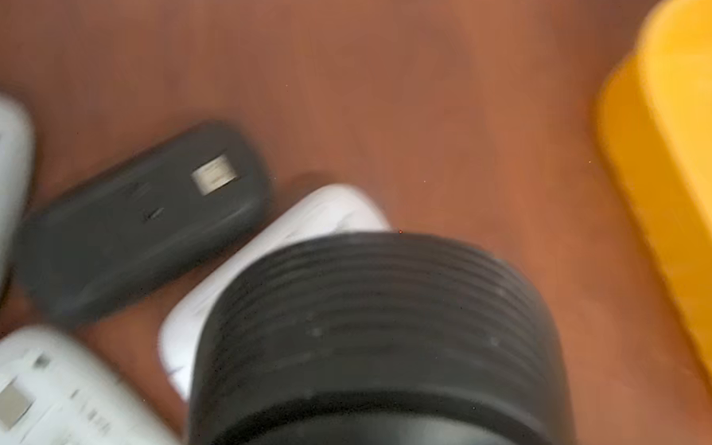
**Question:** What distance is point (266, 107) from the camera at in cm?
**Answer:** 28.4 cm.

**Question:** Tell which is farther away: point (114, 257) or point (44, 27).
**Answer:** Point (44, 27).

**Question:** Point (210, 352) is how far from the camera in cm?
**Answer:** 7.8 cm.

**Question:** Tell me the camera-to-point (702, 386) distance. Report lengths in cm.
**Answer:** 28.2 cm.

